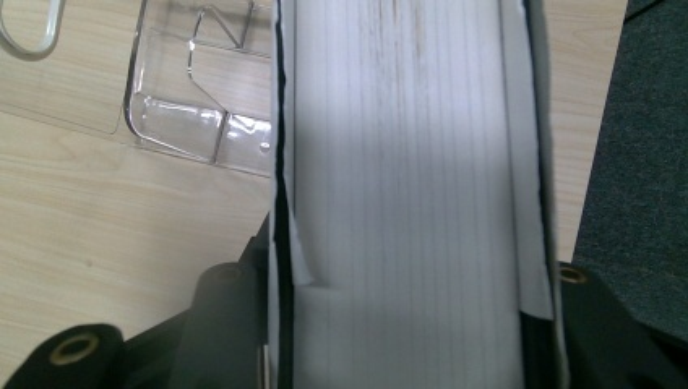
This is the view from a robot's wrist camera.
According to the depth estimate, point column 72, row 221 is 31cm from the camera.
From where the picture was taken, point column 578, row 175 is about 29cm away.
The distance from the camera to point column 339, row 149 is 7cm.
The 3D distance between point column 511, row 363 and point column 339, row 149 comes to 5cm.
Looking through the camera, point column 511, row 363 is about 6cm away.
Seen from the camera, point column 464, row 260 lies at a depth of 7cm.
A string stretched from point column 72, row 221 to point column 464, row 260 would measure 35cm.
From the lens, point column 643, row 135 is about 99cm away.
